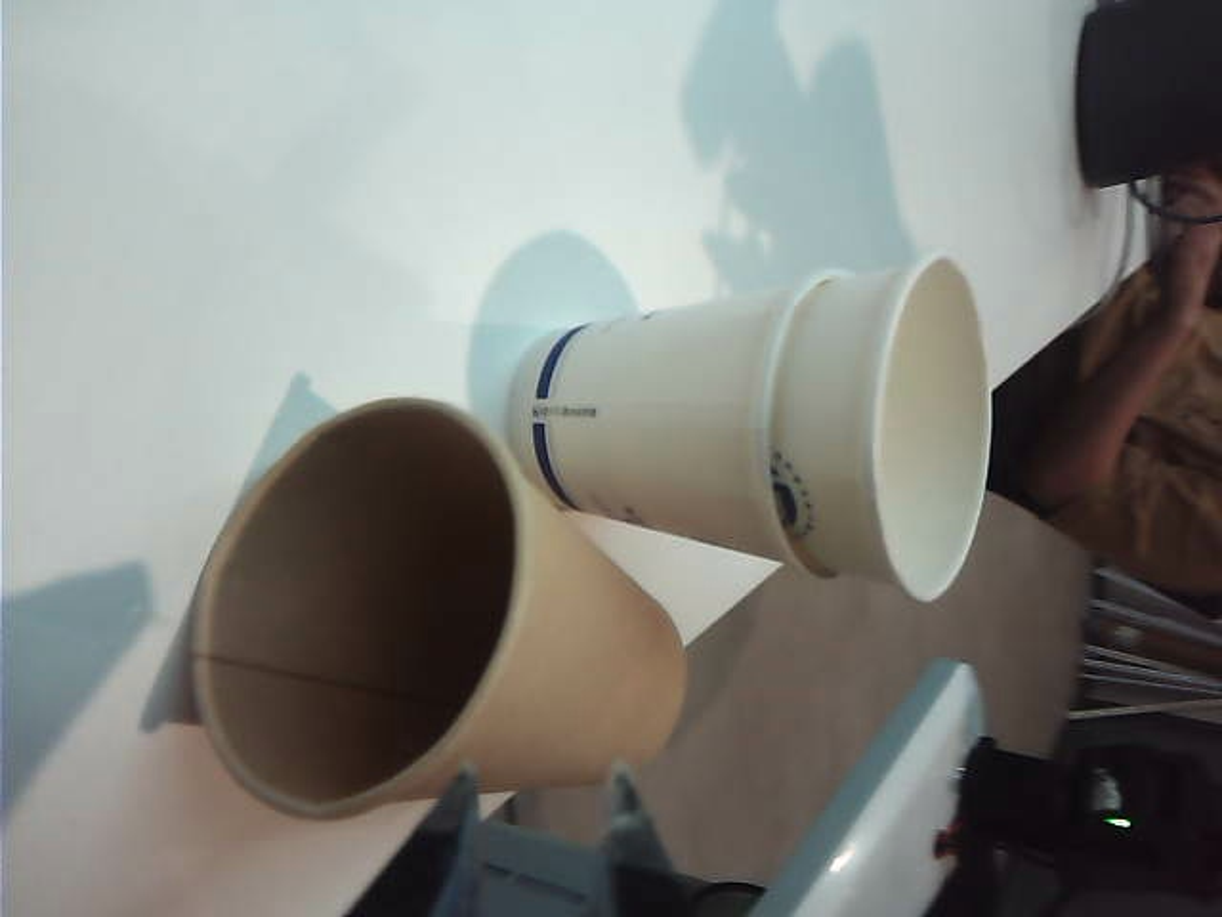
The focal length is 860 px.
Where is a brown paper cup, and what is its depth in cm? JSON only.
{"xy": [405, 621], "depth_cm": 21.1}
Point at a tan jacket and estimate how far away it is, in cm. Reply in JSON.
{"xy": [1152, 520], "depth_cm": 124.1}
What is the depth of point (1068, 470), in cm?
128.0
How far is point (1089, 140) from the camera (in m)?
0.732
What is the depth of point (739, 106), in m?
0.322
